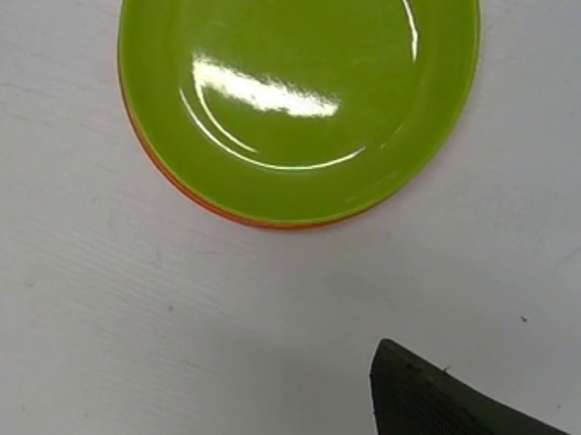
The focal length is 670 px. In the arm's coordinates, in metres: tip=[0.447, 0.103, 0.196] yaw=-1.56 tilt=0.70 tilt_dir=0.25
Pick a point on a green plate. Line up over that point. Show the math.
Green plate: at (299, 24)
Going straight down, the gripper lands at: (265, 233)
Error right in the image ≈ 0.013 m
Error up in the image ≈ 0.094 m
Image right, in the arm's axes = (cos(yaw), sin(yaw)) = (cos(-1.56), sin(-1.56)) = (0.011, -1.000)
Image up, in the arm's axes = (-sin(yaw), cos(yaw)) = (1.000, 0.011)
Move = error right × image right + error up × image up = 0.013 × (0.011, -1.000) + 0.094 × (1.000, 0.011) = (0.094, -0.012) m
Goal = tip + move = (0.447, 0.103) + (0.094, -0.012) = (0.541, 0.091) m
Length of the move = √(0.094² + (-0.012)²) = 0.095 m
Lined up before moving (within 0.02 m)? 0.095 ≥ 0.02, so no
